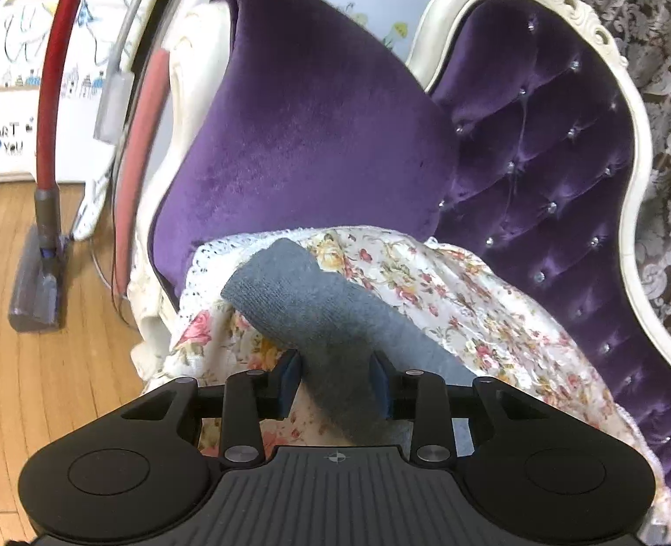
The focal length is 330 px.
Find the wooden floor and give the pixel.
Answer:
[57,385]

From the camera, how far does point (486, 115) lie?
402 mm

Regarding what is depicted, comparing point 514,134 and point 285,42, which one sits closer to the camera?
point 285,42

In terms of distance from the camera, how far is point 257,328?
175mm

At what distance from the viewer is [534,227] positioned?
1.527 ft

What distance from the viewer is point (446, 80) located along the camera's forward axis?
15.01 inches

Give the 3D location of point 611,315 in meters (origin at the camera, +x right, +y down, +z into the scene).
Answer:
(0.511, 0.073, 0.434)

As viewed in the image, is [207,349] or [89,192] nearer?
[207,349]

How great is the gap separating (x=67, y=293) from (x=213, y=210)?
19.62 inches

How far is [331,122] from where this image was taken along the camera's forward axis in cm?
25.6

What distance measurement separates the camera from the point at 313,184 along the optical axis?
272 millimetres

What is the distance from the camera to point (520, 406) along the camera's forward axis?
76 mm

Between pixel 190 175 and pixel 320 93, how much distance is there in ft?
0.403

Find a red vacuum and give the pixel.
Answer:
(48, 145)

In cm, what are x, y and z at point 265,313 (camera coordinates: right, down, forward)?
(-3.9, 2.2, 17.8)

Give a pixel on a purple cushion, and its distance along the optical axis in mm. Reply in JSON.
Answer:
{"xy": [306, 136], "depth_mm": 246}

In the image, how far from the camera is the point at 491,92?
1.259 ft

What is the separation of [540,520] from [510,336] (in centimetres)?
34.3

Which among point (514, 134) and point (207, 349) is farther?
point (514, 134)

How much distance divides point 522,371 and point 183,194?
1.182 ft
